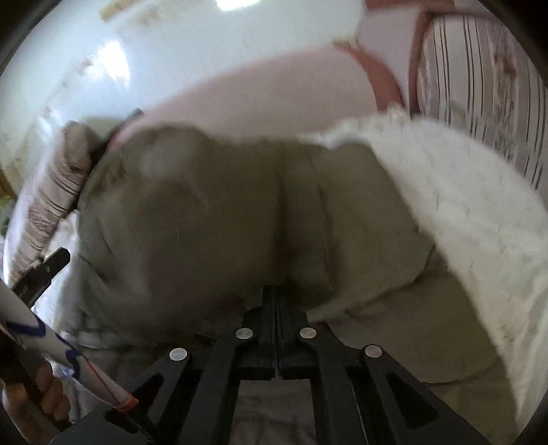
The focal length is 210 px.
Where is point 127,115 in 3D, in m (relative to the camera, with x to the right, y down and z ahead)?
(-0.526, -0.444, 0.544)

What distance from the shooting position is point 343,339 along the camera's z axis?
4.88 inches

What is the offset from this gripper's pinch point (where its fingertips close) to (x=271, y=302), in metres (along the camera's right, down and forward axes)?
(-0.001, -0.003, -0.028)

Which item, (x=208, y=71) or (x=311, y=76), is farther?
(x=208, y=71)

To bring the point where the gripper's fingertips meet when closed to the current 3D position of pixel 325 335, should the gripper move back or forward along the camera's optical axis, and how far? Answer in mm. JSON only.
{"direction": "back", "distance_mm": 55}

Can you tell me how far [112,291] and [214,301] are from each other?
71 mm

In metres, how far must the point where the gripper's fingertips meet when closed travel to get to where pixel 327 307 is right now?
0.04

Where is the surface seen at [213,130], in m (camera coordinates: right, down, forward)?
(-0.119, -0.221, 0.390)

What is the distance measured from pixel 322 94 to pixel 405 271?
0.41 m

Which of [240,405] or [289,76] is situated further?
[289,76]

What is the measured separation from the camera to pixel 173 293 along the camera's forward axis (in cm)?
10.2

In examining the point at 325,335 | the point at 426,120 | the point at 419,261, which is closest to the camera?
the point at 325,335

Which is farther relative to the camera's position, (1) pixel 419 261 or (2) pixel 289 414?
(1) pixel 419 261

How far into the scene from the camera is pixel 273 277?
12.1 cm

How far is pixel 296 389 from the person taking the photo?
0.11 meters

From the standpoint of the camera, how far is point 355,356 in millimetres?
64

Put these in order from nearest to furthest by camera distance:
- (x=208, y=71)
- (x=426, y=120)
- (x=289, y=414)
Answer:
(x=289, y=414) → (x=426, y=120) → (x=208, y=71)

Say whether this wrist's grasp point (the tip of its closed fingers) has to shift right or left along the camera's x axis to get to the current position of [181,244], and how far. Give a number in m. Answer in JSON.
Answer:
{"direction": "left", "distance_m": 0.049}

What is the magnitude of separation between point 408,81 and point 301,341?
0.62m

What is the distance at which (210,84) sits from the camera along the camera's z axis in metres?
0.38

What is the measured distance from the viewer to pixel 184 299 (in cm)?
10.3

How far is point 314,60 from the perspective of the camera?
34.8cm

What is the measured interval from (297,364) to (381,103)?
0.53m

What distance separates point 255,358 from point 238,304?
0.05 m

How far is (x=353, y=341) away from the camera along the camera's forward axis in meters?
0.12

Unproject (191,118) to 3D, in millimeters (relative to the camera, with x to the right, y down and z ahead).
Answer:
(-171, -253, 381)

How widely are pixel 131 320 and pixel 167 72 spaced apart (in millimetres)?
755
